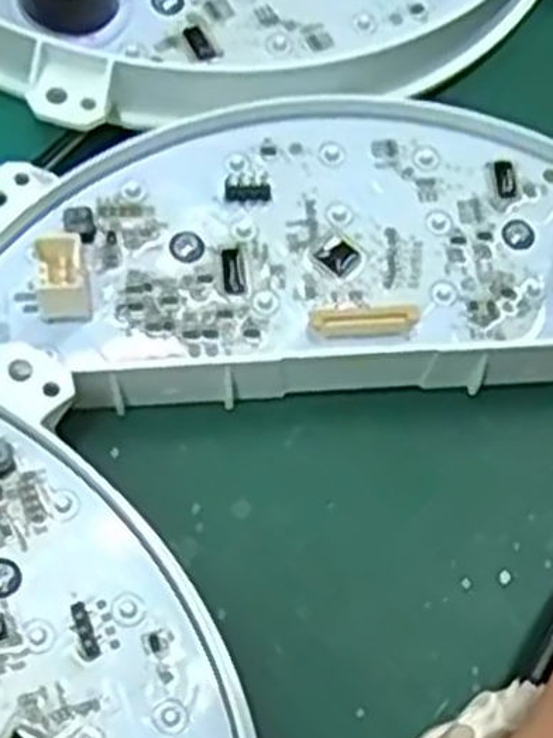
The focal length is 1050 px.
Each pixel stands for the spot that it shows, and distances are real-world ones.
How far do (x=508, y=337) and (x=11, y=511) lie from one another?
108 mm

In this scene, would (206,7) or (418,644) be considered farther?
(206,7)

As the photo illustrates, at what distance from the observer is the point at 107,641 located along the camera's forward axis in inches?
7.32

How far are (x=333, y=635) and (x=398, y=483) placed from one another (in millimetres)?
36

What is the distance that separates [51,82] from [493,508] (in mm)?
133

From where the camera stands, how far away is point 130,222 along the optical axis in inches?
9.23

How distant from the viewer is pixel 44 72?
9.78 inches

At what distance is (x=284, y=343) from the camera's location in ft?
0.734

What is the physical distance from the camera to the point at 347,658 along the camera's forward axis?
20.6 centimetres

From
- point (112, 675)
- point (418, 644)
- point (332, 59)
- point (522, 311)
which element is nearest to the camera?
point (112, 675)

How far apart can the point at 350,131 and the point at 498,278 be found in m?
0.047

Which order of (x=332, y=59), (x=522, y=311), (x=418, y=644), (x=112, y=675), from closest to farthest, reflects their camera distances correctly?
(x=112, y=675), (x=418, y=644), (x=522, y=311), (x=332, y=59)

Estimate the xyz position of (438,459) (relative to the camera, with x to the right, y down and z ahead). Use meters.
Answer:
(0.035, 0.020, 0.226)

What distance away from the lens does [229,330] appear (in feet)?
0.736

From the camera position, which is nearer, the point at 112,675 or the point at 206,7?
the point at 112,675

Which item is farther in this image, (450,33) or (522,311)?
(450,33)

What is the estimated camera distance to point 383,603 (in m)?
0.212

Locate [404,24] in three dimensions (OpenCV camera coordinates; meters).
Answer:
(0.030, -0.078, 0.263)

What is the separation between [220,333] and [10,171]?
59 millimetres

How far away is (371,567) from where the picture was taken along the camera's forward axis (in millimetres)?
215

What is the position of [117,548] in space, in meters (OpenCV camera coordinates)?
(-0.029, 0.033, 0.195)

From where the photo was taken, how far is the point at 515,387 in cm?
23.6

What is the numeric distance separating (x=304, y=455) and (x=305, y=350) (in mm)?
22
